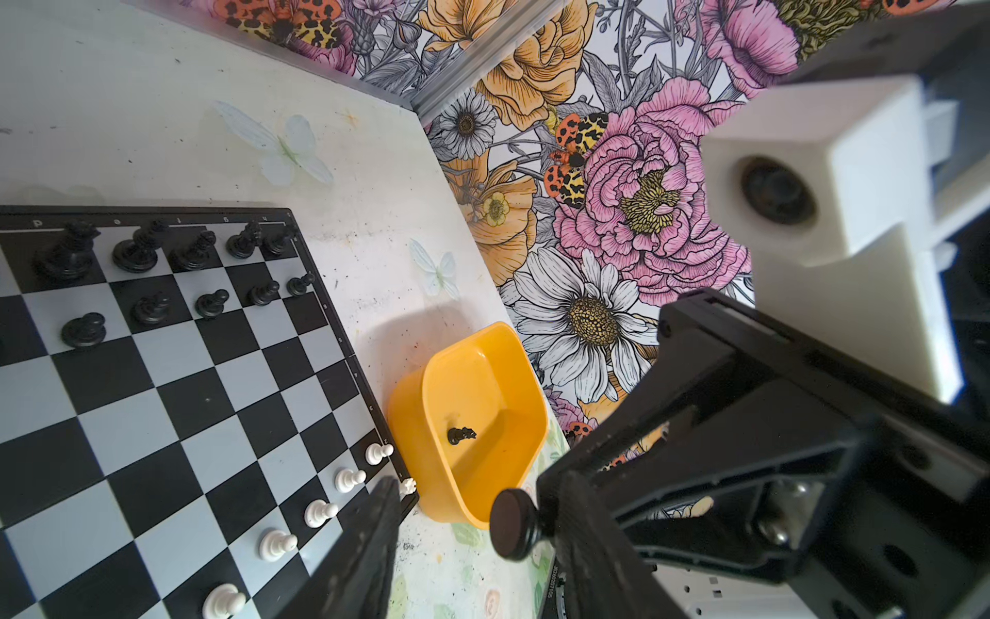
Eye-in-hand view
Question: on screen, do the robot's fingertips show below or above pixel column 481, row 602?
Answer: Above

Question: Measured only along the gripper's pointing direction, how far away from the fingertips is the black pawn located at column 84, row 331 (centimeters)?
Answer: 9.5 cm

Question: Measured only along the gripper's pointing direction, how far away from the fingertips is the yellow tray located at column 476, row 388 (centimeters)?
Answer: 32.8 cm

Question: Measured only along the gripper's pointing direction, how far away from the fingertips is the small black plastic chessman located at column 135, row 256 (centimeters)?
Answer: 13.9 cm

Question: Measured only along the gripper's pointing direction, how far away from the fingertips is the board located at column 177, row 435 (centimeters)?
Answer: 9.0 cm

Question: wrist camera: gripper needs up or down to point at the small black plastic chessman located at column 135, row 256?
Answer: Up

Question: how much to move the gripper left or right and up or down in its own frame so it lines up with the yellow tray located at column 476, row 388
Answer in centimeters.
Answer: 0.5 cm to the left; 24.1 cm down

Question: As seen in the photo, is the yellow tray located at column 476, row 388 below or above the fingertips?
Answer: Above

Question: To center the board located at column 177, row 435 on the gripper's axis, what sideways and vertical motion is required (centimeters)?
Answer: 17.8 cm to the left; 7.2 cm down

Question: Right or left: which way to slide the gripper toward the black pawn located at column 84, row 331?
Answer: Left

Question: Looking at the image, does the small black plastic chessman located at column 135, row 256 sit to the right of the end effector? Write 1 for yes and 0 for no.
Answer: 0

